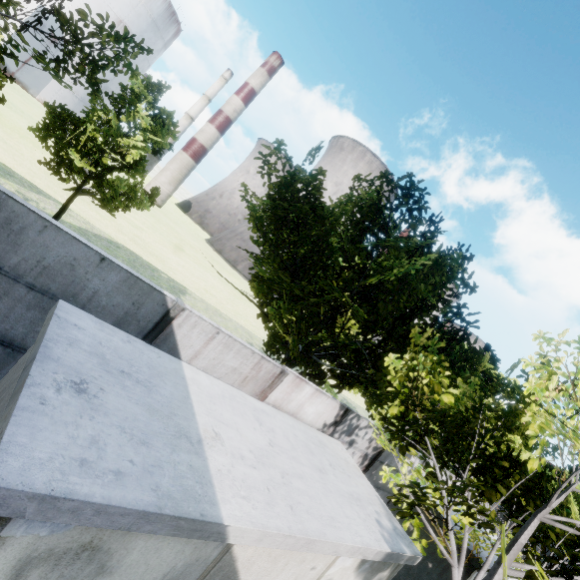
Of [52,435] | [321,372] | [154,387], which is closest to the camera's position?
[52,435]

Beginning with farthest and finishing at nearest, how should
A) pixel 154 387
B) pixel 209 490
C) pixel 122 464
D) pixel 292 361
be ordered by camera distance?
pixel 292 361
pixel 154 387
pixel 209 490
pixel 122 464

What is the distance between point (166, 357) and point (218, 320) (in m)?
19.5

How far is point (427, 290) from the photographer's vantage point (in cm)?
866

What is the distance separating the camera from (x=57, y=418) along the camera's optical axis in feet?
7.20

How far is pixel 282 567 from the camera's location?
3.27 m

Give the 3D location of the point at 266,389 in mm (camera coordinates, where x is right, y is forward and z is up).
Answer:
(-523, 7180, -2231)

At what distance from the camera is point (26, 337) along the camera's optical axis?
4836 millimetres

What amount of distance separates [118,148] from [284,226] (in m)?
7.72

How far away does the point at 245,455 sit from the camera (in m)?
3.51

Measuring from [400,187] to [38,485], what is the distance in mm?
7834

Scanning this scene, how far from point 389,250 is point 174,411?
26.1ft

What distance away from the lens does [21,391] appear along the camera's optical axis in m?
2.18

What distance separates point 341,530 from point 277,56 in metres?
76.9

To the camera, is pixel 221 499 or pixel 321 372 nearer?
pixel 221 499

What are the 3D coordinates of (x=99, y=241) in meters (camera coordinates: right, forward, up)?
(-10.89, 18.59, 2.81)

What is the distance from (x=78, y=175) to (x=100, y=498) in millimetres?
13888

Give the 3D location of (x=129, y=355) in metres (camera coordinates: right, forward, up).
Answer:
(-1.72, 3.49, -0.71)

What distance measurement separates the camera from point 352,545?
3.59 meters

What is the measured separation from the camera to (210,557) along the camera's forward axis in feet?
8.88

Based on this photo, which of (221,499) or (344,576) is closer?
(221,499)

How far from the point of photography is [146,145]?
1205cm

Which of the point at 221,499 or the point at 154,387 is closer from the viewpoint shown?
the point at 221,499
